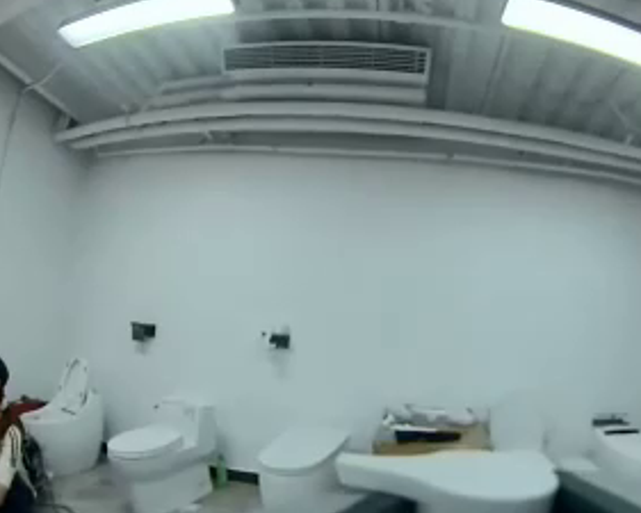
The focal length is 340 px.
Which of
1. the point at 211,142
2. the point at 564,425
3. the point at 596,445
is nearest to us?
the point at 596,445

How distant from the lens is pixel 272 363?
2441 mm

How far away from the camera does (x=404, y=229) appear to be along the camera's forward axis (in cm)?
241.4

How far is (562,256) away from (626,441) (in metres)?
1.413

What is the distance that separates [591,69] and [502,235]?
4.250 feet

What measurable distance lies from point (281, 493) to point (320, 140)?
2.350m

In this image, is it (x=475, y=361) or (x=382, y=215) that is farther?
(x=382, y=215)

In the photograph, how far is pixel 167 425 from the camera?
2.189 m

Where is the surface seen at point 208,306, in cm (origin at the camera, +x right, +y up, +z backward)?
(-82.6, -34.9, -266.2)

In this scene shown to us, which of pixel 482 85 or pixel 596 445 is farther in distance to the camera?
pixel 482 85

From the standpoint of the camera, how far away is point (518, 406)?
5.682ft

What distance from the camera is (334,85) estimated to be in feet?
7.112

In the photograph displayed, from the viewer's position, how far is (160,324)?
8.988 ft

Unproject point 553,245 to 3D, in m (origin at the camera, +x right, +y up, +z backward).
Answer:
(1.642, 0.126, -2.108)

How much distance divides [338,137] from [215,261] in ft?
4.216

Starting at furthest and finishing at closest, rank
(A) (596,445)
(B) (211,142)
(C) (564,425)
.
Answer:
1. (B) (211,142)
2. (C) (564,425)
3. (A) (596,445)

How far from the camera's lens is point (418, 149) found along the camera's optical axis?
2.508 m

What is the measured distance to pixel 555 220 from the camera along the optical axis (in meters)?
2.146

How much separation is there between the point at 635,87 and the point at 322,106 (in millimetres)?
2083

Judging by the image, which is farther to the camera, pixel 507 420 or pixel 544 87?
pixel 544 87

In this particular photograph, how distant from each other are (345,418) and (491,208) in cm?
182.4

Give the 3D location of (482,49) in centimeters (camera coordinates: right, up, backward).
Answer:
(87.0, 131.4, -182.4)

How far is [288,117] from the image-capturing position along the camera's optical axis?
8.024 feet
